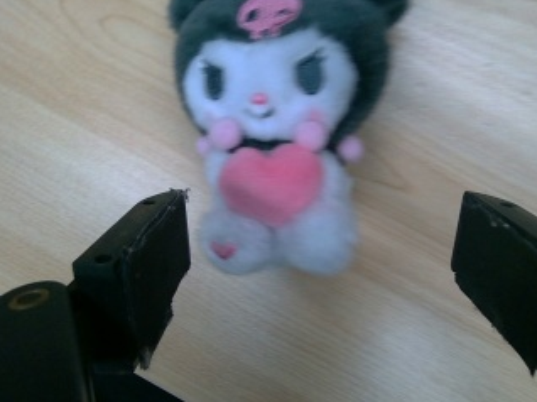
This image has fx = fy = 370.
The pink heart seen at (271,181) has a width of 2.8 centimeters.
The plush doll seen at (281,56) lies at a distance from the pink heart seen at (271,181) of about 3.7 centimeters.
